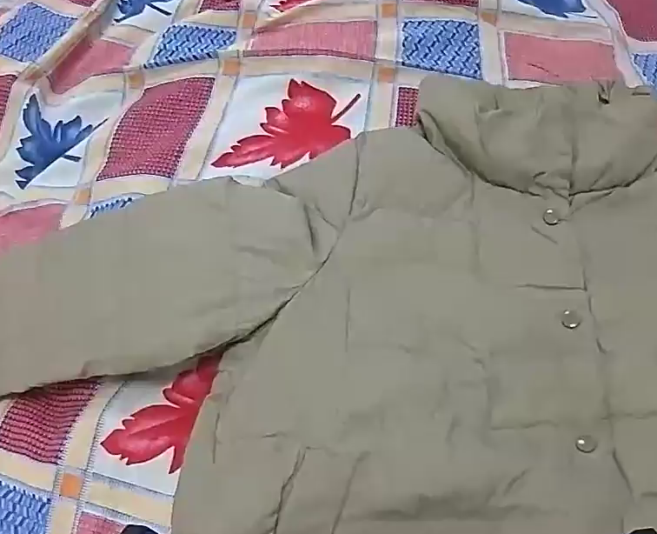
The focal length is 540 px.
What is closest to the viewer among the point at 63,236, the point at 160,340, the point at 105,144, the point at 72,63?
the point at 160,340

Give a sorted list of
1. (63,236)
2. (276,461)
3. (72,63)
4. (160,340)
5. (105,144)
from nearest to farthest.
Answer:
(276,461)
(160,340)
(63,236)
(105,144)
(72,63)

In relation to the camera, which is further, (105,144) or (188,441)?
(105,144)

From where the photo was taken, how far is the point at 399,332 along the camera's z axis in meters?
0.385

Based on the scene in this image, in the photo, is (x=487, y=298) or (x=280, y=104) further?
(x=280, y=104)

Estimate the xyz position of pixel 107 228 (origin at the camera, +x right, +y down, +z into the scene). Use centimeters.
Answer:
(-20.3, -4.2, 46.7)

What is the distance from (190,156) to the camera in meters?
0.531

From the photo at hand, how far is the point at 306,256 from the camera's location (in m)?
0.421

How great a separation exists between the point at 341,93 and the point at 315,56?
56 mm

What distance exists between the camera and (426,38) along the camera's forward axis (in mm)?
596

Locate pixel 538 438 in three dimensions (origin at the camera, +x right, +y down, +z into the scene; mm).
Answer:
(139, 111, 324)

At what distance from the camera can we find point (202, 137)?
54.4cm

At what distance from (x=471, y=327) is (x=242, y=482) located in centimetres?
19.8

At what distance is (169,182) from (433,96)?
264 mm

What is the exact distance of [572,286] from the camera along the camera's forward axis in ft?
1.315

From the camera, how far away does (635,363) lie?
35.1 centimetres

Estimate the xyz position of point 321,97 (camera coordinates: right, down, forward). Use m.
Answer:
(-0.010, -0.186, 0.572)

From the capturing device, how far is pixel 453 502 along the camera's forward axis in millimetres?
300

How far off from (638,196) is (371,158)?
9.62 inches

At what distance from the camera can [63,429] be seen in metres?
0.388

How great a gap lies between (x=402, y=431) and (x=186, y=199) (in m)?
0.273

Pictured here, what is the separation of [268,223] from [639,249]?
0.314m

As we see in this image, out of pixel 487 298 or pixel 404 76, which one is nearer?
pixel 487 298
